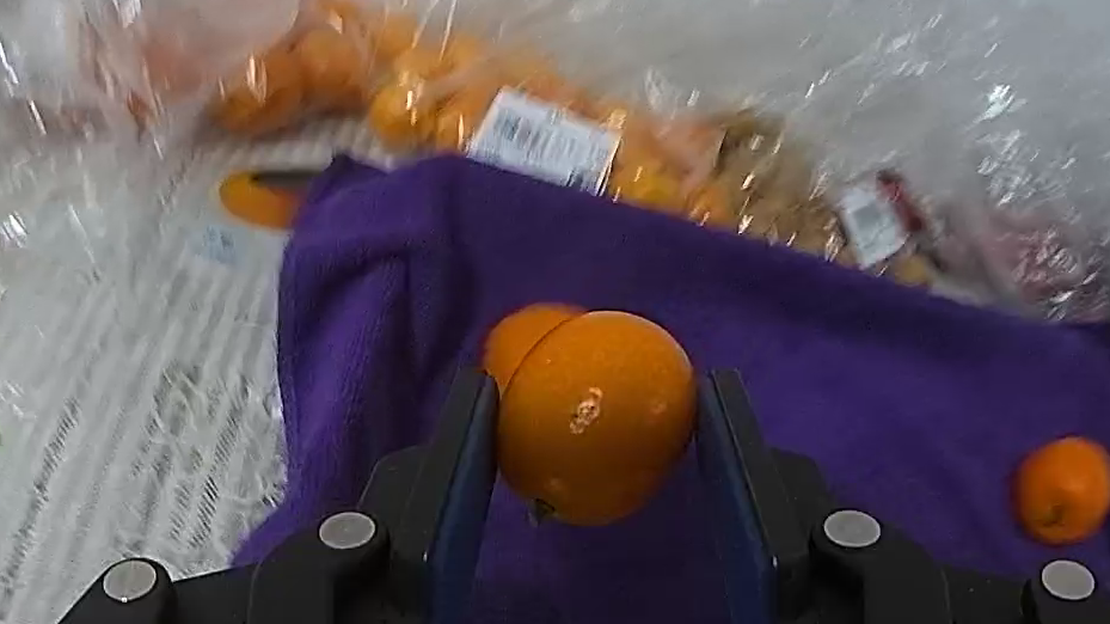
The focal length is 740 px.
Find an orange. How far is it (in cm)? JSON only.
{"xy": [598, 407], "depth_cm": 10.6}
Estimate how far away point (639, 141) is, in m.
0.315
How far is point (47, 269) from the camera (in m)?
0.191
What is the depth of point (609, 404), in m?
0.106
